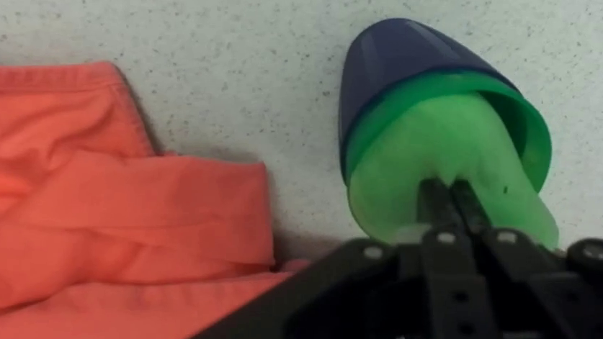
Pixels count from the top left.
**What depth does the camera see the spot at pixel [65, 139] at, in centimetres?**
approximately 25 cm

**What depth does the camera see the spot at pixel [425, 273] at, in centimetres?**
approximately 11 cm

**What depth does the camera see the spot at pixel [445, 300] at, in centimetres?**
approximately 10 cm

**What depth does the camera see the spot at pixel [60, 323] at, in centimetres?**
approximately 23 cm

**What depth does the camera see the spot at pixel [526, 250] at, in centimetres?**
approximately 12 cm

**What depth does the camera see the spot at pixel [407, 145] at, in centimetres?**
approximately 17 cm

